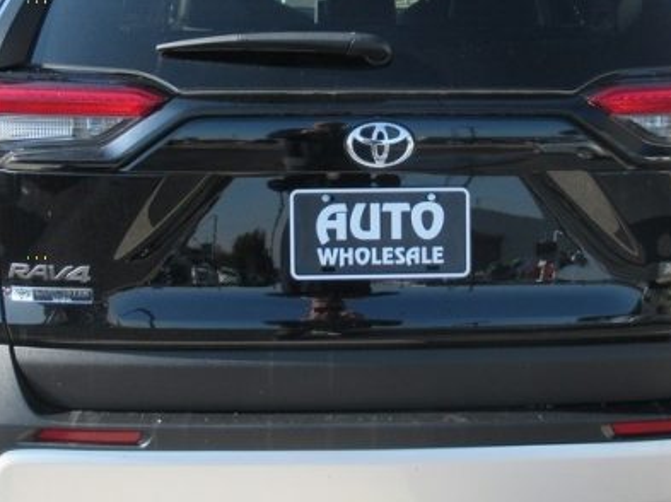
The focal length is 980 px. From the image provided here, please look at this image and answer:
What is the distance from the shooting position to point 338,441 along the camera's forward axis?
1.95m

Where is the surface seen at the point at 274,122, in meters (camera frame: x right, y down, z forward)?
(-0.12, -0.25, 1.92)

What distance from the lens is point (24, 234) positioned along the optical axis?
1.99 metres

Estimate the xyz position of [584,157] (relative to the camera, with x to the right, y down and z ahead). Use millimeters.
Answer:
(499, -186, 1941)

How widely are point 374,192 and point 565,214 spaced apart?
15.4 inches

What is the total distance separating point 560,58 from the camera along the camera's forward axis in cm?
201

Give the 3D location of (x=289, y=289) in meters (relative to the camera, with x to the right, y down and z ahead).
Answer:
(-0.09, 0.07, 1.96)

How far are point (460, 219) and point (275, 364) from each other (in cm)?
46

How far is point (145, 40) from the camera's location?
2011 mm

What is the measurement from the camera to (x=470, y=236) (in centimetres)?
196

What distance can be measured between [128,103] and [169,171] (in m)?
0.16

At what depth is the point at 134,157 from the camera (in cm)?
193

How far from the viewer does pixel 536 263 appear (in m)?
1.97

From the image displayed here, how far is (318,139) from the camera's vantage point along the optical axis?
192 cm

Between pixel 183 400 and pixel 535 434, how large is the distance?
70 cm

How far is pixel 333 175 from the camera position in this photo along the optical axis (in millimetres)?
1923

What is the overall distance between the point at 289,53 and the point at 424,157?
0.34 m

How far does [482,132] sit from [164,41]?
0.67 meters
